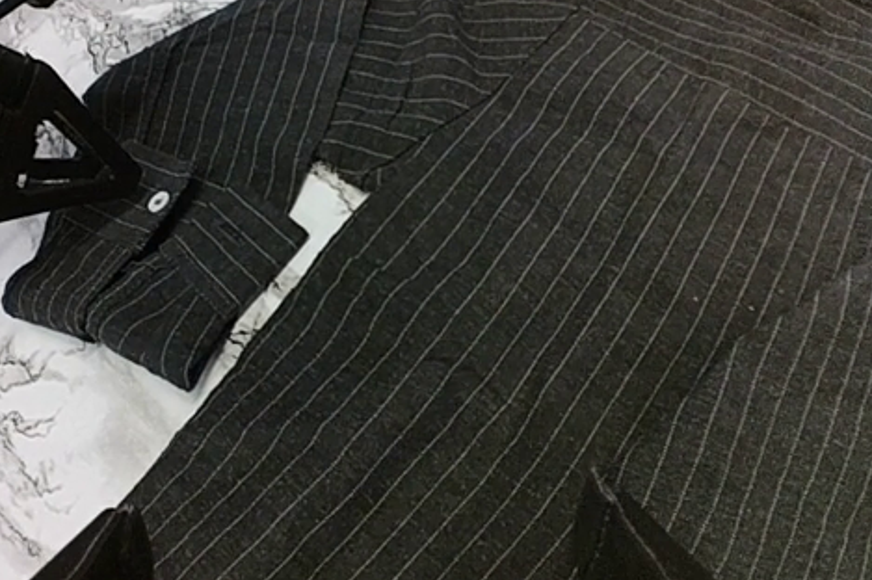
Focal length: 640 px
Which half of the photo could you skip when looking for the buttoned cuff, right or left? right
Hit the cloth @ (644, 251) sideways toward the nearest side edge of the frame. Which way is that, right or left? right
